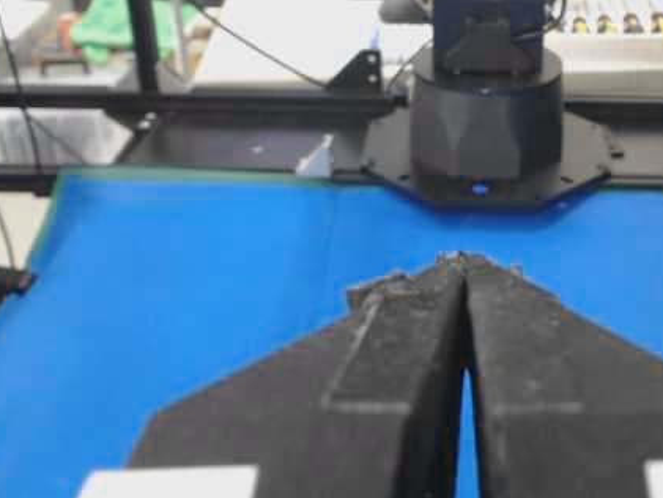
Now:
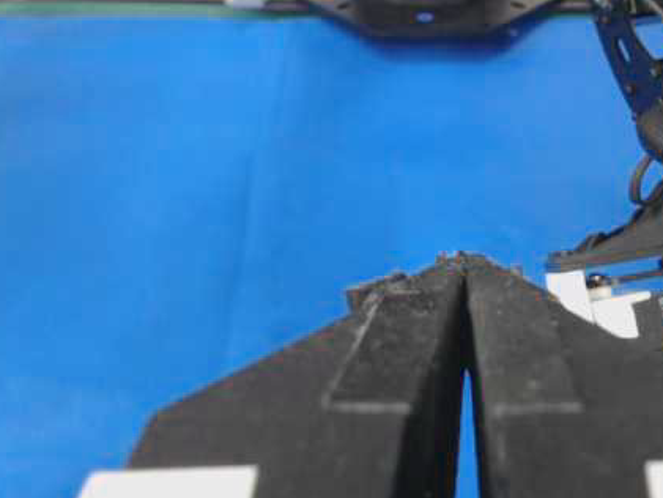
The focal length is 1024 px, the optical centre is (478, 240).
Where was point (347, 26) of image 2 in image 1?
[407, 196]
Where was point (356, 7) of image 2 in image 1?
[416, 178]
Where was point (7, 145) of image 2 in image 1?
[88, 297]
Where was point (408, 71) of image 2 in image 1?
[463, 239]
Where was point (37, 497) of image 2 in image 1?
out of view
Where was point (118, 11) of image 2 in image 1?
[196, 177]
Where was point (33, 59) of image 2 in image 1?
[117, 218]
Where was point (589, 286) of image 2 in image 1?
hidden
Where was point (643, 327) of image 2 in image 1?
out of view
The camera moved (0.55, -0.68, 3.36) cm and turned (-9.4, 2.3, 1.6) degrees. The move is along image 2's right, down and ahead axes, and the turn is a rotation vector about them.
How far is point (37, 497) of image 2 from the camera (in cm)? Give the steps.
Match in image 1: out of view, so can't triangulate
Depth ~ 43.5 cm
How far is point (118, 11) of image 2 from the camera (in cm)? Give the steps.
Match in image 1: (196, 177)
Lens distortion: small
Corrected for the turn = (196, 177) rotated by (9.4, -2.3, -1.6) degrees = (140, 12)
Shift in x = 140 - 118 = 22 px
Pixels from centre = 140 - 478 = -338 px
Depth = (focal length * move right - pixels from centre * move ahead) / shift = (1024 * 0.55 - (-338) * 3.36) / 22 = (563.2 - (-1135.68)) / 22 = 1698.88 / 22 = 77.2 cm
